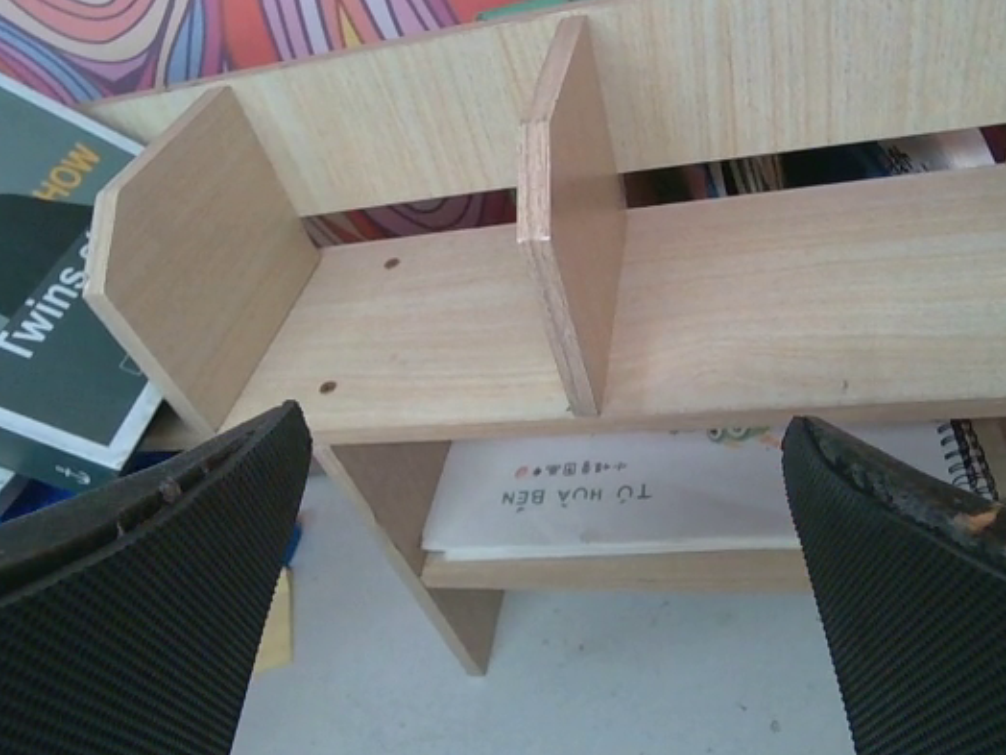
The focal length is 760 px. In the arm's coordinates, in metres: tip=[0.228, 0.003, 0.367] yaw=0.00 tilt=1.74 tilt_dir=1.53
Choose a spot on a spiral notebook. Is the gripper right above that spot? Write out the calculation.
Spiral notebook: pixel (613, 492)
Spot straight below the gripper: (646, 697)
Gap right in the picture ~ -0.022 m
Gap up in the picture ~ 0.159 m
Picture right, in the arm's axes = (cos(yaw), sin(yaw)) = (cos(0.00), sin(0.00)) = (1.000, 0.000)
Picture up, in the arm's axes = (-sin(yaw), cos(yaw)) = (0.000, 1.000)
Move = gap right * picture right + gap up * picture up = -0.022 * (1.000, 0.000) + 0.159 * (0.000, 1.000) = (-0.022, 0.159) m
New position = tip + move = (0.228, 0.003) + (-0.022, 0.159) = (0.206, 0.162) m
Length of the move = sqrt((-0.022)**2 + 0.159**2) = 0.161 m
Lined up (within 0.02 m)? 0.161 >= 0.02, so no
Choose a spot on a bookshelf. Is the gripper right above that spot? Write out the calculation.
Bookshelf: pixel (997, 296)
Spot straight below the gripper: (646, 697)
Gap right in the picture ~ 0.153 m
Gap up in the picture ~ 0.136 m
Picture right, in the arm's axes = (cos(yaw), sin(yaw)) = (cos(0.00), sin(0.00)) = (1.000, 0.000)
Picture up, in the arm's axes = (-sin(yaw), cos(yaw)) = (0.000, 1.000)
Move = gap right * picture right + gap up * picture up = 0.153 * (1.000, 0.000) + 0.136 * (0.000, 1.000) = (0.153, 0.136) m
New position = tip + move = (0.228, 0.003) + (0.153, 0.136) = (0.381, 0.139) m
Length of the move = sqrt(0.153**2 + 0.136**2) = 0.205 m
Lined up (within 0.02 m)? 0.205 >= 0.02, so no
